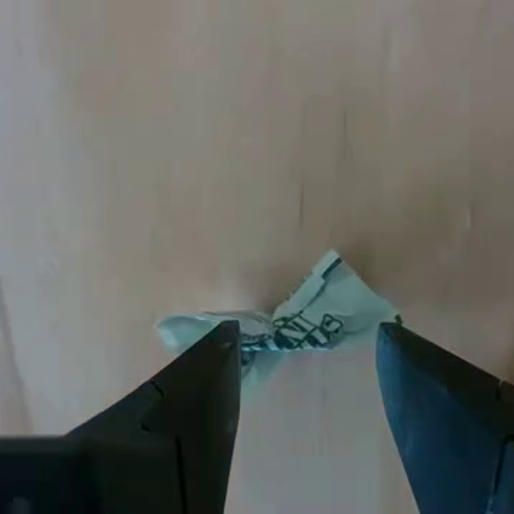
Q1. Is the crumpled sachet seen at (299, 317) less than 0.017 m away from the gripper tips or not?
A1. Yep.

